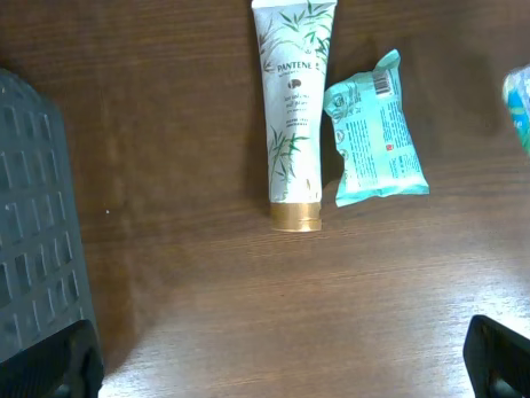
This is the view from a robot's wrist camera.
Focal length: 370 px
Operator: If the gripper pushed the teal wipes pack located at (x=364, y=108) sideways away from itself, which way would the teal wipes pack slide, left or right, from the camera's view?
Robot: Right.
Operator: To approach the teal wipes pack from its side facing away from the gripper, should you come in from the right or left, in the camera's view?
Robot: Right.
